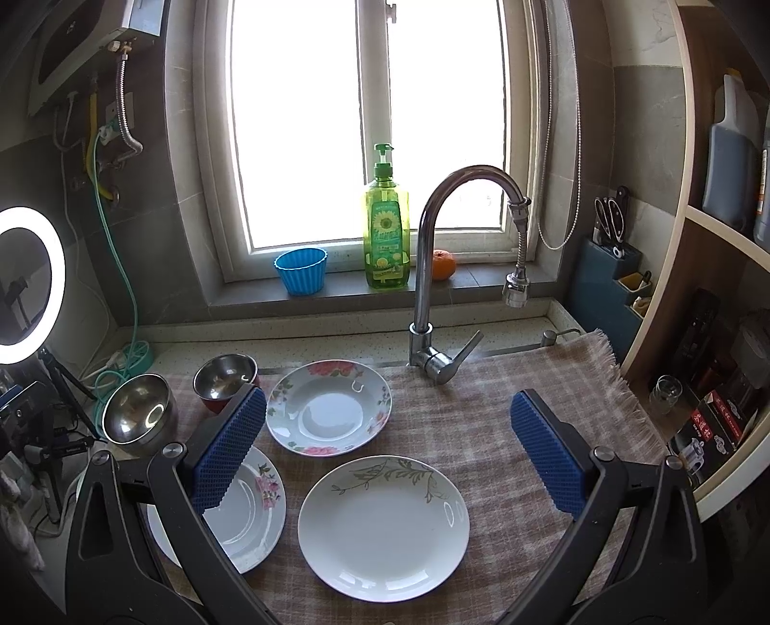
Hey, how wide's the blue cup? It measures about 0.096m.
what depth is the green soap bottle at Depth: 0.512m.
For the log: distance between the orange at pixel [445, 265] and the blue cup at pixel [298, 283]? Just about 0.301m.
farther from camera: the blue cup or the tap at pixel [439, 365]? Farther: the blue cup
